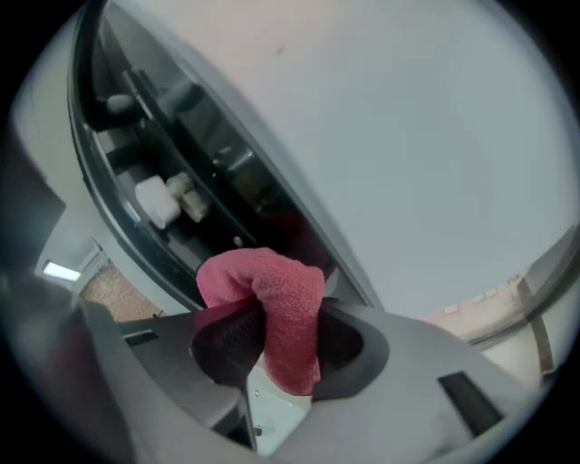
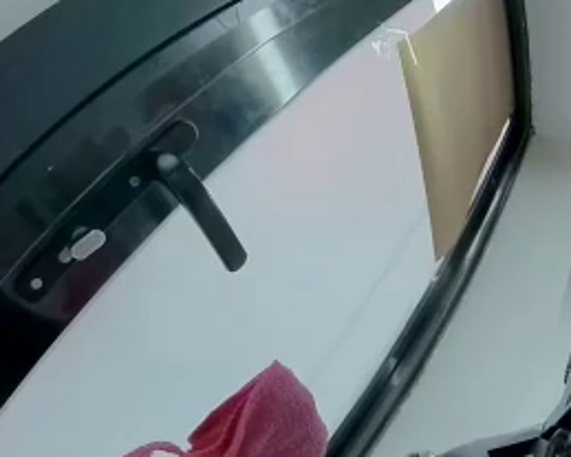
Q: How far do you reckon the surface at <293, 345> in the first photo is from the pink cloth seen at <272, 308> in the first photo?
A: 1.2 inches.
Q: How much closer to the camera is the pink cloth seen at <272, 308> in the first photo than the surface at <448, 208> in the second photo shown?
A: 29.3 inches.
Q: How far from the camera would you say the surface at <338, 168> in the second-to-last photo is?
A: 2.7 inches.
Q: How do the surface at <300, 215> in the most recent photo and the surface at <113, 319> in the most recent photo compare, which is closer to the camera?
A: The surface at <113, 319> in the most recent photo.
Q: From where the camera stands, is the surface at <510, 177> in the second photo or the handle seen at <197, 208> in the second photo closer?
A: The handle seen at <197, 208> in the second photo.
